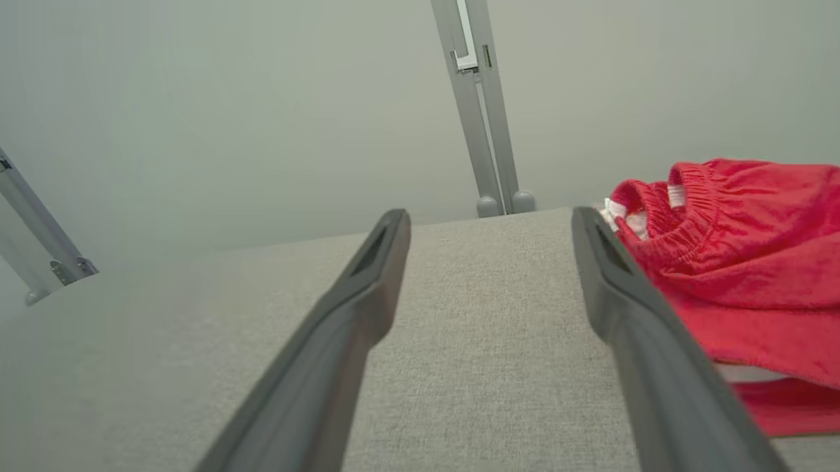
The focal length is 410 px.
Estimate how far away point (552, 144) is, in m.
0.688
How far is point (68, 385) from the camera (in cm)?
33.5
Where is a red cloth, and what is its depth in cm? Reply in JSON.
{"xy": [822, 291], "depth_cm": 19.4}
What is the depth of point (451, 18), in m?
0.609
